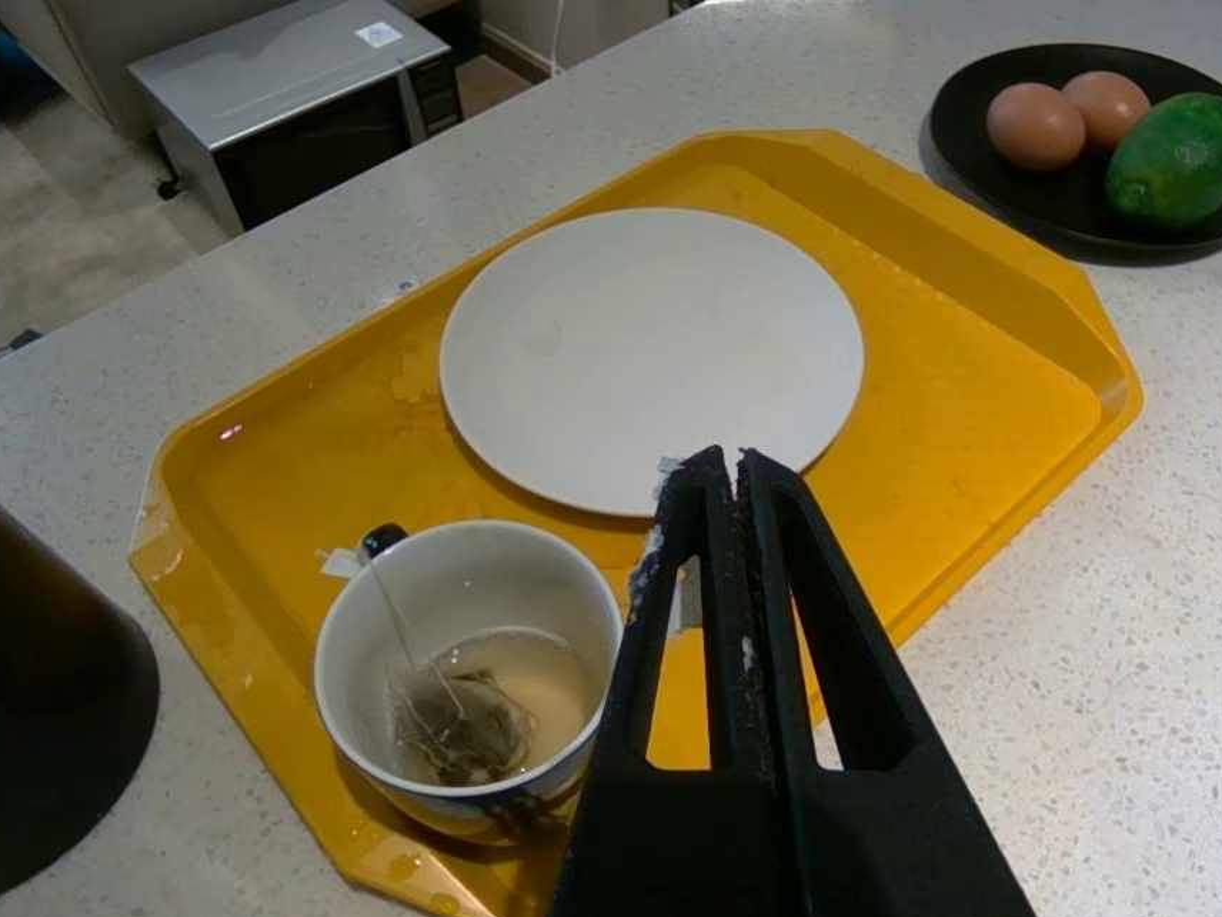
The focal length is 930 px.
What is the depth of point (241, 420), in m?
0.44
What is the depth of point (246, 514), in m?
0.42
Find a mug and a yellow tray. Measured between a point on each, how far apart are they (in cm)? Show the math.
Mug: pixel (477, 576), depth ≈ 30.8 cm
Yellow tray: pixel (324, 454), depth ≈ 43.7 cm
Difference in the image plane ≈ 11.0 cm
Depth difference = 43.7 − 30.8 = 12.9 cm
Straight-line distance = √(difference in the image plane² + depth difference²) = √(11.0² + 12.9²) = 17.0 cm
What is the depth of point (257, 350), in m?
0.48
